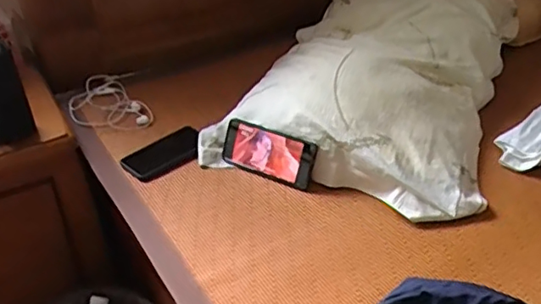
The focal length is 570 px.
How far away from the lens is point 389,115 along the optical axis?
3.074 ft

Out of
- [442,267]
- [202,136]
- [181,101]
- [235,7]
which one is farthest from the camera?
[235,7]

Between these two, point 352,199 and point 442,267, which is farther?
point 352,199

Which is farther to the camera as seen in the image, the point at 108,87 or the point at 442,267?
the point at 108,87

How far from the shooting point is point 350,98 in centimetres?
94.0

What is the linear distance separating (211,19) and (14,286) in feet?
2.14

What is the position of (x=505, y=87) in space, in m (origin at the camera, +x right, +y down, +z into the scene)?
(0.475, -0.131, 1.155)

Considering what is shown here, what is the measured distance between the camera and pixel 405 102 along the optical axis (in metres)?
0.97

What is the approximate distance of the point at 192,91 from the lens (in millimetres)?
1138

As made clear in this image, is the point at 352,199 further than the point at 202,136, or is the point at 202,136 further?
the point at 202,136

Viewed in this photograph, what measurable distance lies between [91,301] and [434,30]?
0.81 meters

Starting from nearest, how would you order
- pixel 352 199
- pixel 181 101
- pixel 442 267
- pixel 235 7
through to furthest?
pixel 442 267 < pixel 352 199 < pixel 181 101 < pixel 235 7

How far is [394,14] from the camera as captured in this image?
1.18 metres

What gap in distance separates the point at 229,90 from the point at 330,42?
0.23m

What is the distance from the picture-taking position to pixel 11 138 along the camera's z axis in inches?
38.10

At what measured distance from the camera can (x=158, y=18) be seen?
1.16 m

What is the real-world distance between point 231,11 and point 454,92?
0.51 m

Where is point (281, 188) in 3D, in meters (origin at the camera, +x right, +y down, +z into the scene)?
(0.017, 0.059, 0.942)

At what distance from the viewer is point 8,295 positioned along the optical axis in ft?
3.51

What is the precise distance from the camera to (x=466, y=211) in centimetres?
85.2

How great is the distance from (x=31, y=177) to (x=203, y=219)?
1.077 feet

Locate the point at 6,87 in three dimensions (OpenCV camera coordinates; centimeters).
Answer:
(-44.0, -10.7, 95.3)

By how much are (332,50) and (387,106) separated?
168mm
